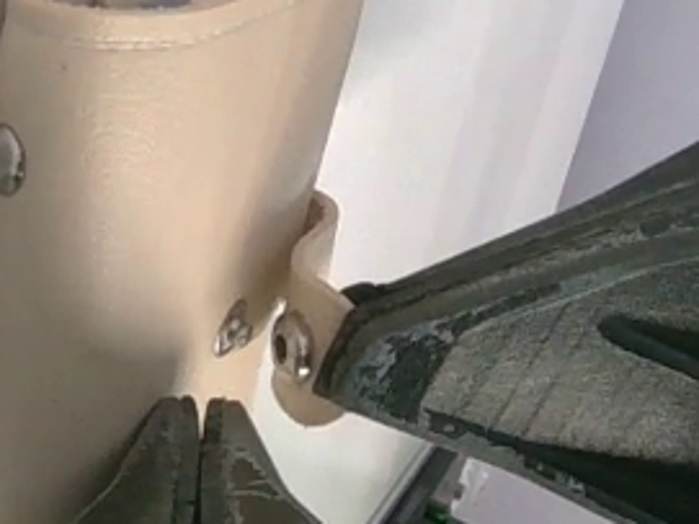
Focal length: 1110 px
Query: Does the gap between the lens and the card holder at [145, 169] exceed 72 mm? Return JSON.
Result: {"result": true}
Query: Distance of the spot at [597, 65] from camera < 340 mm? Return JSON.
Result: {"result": false}
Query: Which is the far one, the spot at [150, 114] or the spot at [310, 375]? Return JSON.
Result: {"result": "spot at [310, 375]"}
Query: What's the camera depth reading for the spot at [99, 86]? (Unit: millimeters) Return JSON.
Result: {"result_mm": 106}
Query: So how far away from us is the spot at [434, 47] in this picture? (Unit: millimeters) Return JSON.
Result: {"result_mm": 276}
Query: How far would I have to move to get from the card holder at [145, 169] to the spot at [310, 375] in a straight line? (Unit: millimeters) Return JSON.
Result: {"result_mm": 46}
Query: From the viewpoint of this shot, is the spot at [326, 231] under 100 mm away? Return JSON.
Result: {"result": false}
